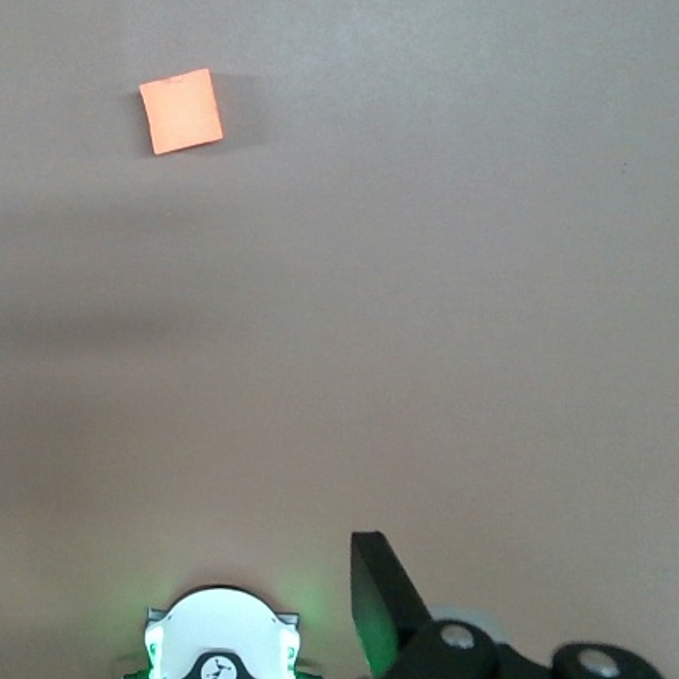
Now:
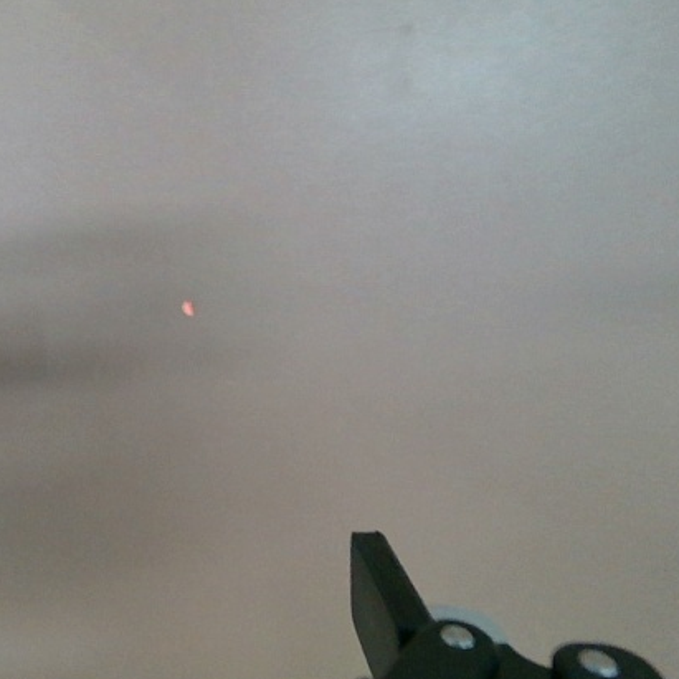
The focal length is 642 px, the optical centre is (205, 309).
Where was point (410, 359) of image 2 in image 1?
[128, 258]
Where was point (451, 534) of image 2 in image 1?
[165, 414]
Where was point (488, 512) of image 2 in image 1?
[194, 397]
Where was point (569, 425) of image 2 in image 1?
[258, 325]
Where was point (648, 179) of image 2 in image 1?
[318, 118]
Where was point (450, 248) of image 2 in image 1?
[159, 164]
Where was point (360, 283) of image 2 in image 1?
[86, 188]
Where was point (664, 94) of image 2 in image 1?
[330, 48]
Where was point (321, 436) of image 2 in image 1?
[55, 321]
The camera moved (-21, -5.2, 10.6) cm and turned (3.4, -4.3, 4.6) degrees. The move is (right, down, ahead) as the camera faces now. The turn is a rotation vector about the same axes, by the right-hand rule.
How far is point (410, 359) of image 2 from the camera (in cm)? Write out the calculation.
Same point in image 1: (128, 258)
Lens distortion: small
With the camera's turn undone = (128, 258) rotated by (-3.4, 4.3, -4.6) degrees = (174, 301)
Shift in x = 174 - 410 = -236 px
Pixels from centre = 174 - 205 = -31 px
Depth = (focal length * move right - pixels from centre * move ahead) / shift = (642 * (-21) - (-31) * 10.6) / (-236) = (-13482 - (-328.6)) / (-236) = -13153.4 / (-236) = 55.7 cm
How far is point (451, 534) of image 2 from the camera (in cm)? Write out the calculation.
Same point in image 1: (165, 414)
Lens distortion: small
With the camera's turn undone = (165, 414) rotated by (-3.4, 4.3, -4.6) degrees = (223, 454)
Shift in x = 223 - 451 = -228 px
Pixels from centre = 223 - 205 = 18 px
Depth = (focal length * move right - pixels from centre * move ahead) / shift = (642 * (-21) - 18 * 10.6) / (-228) = (-13482 - 190.8) / (-228) = -13672.8 / (-228) = 60.0 cm
